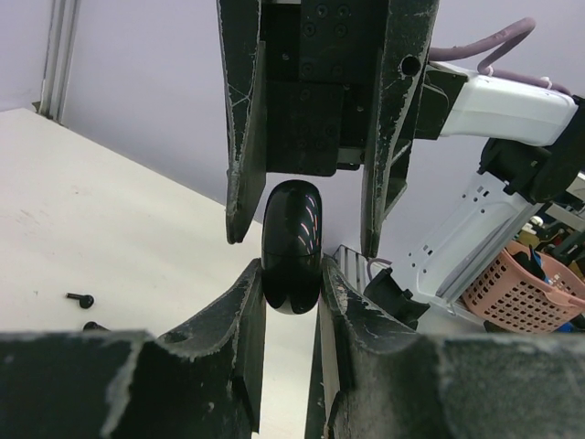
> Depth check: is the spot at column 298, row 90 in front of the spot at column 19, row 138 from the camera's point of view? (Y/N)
Y.
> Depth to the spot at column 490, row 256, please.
It's roughly 80.8 centimetres from the lens.
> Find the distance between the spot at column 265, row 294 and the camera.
Roughly 12.8 centimetres.
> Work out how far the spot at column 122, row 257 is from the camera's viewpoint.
It's about 52.1 centimetres away.
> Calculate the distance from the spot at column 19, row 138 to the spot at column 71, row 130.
I get 17.9 centimetres.
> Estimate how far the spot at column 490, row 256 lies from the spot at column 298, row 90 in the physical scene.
Straight line: 78.3 centimetres.
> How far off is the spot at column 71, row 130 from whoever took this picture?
80.7 centimetres from the camera.
